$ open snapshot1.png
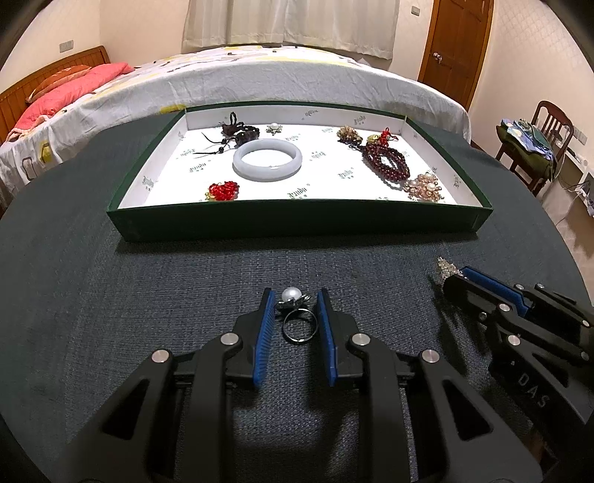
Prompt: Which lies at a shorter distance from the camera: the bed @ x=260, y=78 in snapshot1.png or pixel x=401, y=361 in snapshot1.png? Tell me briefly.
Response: Pixel x=401, y=361 in snapshot1.png is closer.

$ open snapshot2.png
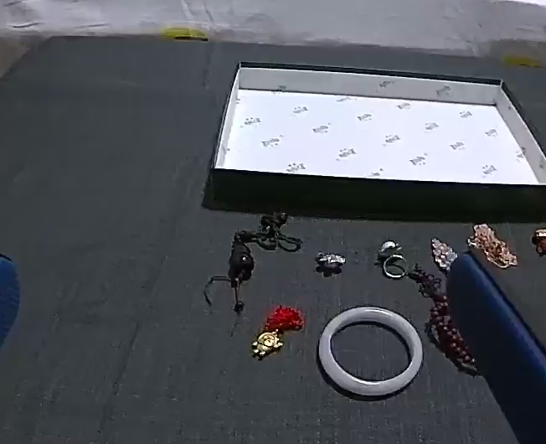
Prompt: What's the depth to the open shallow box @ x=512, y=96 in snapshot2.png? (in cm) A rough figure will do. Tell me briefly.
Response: The camera is 55 cm from the open shallow box @ x=512, y=96 in snapshot2.png.

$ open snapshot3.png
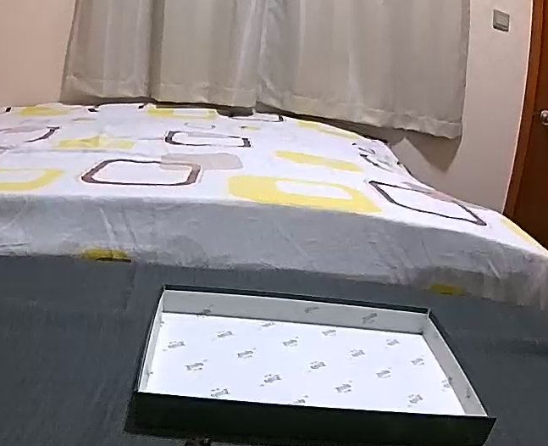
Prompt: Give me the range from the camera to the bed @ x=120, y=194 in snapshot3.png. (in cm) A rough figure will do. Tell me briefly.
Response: About 82 cm.

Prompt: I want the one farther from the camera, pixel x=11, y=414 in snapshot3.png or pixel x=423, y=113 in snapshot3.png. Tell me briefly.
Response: I think pixel x=423, y=113 in snapshot3.png.

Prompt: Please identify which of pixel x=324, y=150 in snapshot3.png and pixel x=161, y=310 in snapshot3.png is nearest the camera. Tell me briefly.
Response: Pixel x=161, y=310 in snapshot3.png is in front.

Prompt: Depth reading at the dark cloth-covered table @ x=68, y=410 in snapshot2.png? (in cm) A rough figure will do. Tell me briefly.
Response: It's roughly 29 cm from the lens.

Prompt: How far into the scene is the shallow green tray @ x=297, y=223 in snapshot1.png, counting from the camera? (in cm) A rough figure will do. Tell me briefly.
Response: It's roughly 15 cm from the lens.

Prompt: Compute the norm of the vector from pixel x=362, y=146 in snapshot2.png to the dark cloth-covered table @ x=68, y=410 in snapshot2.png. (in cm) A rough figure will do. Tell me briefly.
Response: It's about 37 cm.

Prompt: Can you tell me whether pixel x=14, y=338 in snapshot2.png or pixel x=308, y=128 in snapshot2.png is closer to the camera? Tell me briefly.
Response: Should be pixel x=14, y=338 in snapshot2.png.

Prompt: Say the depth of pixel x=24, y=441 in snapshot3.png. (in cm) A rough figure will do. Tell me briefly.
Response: About 35 cm from the camera.

